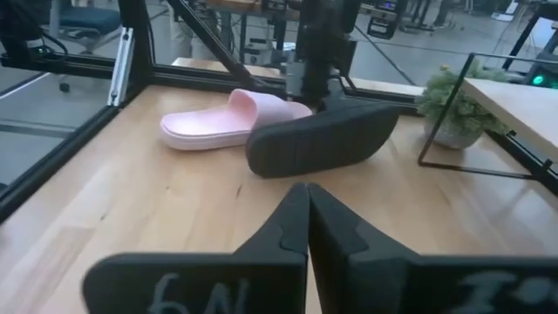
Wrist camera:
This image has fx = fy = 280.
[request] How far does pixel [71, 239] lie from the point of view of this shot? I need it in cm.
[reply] I'd estimate 27.9cm.
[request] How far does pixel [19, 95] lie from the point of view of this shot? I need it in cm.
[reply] I'd estimate 195.9cm.
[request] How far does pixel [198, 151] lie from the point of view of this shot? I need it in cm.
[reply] I'd estimate 42.2cm.
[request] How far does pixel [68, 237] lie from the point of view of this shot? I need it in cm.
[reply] I'd estimate 28.0cm.
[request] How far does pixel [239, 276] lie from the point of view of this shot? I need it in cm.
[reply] I'd estimate 3.5cm.
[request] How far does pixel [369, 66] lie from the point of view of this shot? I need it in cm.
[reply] I'd estimate 291.9cm.
